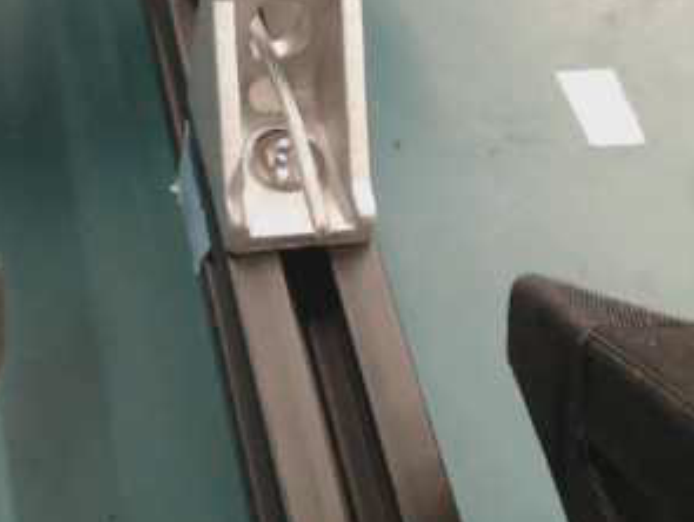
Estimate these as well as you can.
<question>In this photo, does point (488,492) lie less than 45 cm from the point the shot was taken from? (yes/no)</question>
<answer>yes</answer>
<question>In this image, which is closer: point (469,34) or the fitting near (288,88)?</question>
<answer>That would be the fitting near (288,88).</answer>
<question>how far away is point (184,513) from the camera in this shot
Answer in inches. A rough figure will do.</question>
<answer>Somewhere near 8 in.</answer>
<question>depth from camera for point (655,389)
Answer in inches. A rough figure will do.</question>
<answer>I'd say 5 in.</answer>
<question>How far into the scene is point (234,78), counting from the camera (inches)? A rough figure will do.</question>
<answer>Around 7 in.</answer>
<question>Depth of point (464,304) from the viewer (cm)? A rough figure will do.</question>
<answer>Close to 23 cm.</answer>
